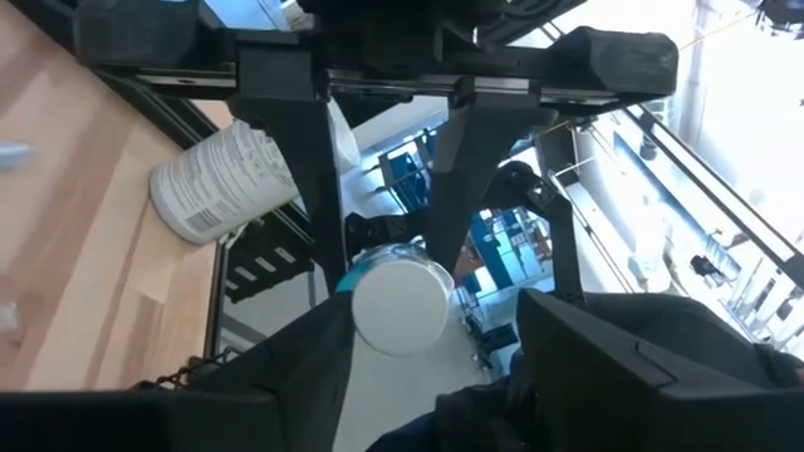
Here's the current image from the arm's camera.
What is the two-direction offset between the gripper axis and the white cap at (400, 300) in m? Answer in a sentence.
Aligning the claw with the white cap at (400, 300) in the end effector's frame takes 0.011 metres to the left and 0.006 metres up.

